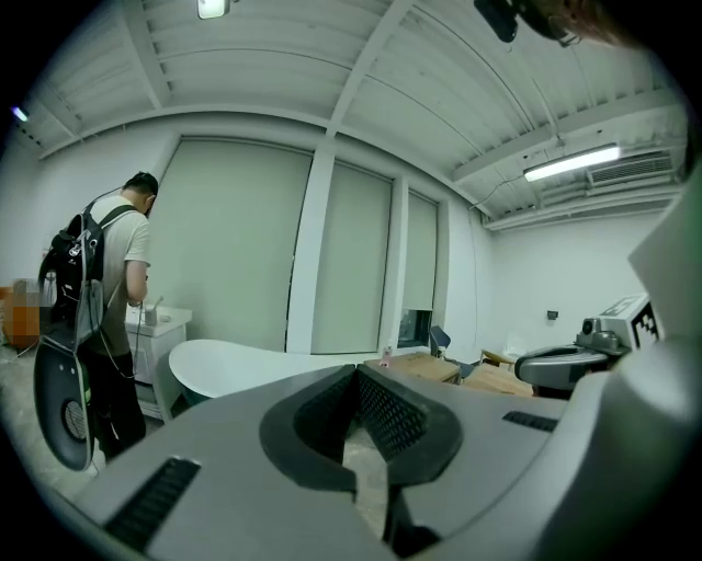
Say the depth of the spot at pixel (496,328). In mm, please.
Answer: 2505 millimetres
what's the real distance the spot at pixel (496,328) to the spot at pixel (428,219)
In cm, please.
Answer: 243.0 centimetres
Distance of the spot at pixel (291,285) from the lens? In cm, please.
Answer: 145.6 centimetres
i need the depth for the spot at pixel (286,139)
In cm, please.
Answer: 144.5 centimetres
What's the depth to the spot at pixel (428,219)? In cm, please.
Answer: 227.7 centimetres
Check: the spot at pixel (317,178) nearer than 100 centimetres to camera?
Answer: no
